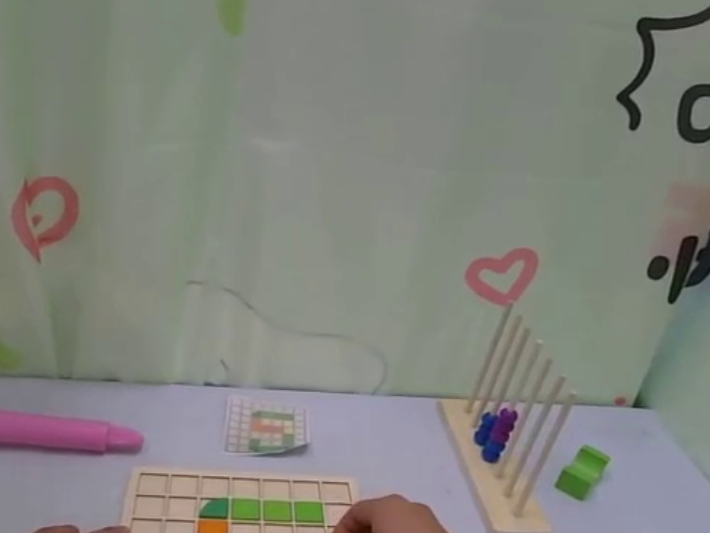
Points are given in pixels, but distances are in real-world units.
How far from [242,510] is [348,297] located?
0.279 metres

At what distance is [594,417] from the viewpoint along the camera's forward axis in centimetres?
90.2

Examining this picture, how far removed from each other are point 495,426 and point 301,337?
23.7 cm

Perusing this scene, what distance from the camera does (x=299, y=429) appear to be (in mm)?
768

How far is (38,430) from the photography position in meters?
0.670

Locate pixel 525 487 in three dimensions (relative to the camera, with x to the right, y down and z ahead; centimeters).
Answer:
(15.9, 23.3, 69.0)

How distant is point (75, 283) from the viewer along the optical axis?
71.9 cm

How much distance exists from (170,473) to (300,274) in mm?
266

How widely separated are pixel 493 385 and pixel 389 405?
5.02 inches

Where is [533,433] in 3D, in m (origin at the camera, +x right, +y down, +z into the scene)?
(0.165, 0.173, 0.682)

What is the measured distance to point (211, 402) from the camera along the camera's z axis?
0.786 metres

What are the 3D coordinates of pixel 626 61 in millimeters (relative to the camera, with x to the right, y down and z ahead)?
(263, -221, 733)

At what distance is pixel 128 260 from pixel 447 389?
1.358ft

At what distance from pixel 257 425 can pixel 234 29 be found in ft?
1.458

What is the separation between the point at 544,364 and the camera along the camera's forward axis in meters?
0.683

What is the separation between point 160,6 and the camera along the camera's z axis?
57.9 centimetres

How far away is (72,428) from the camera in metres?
0.682

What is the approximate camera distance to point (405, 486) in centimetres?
71.4
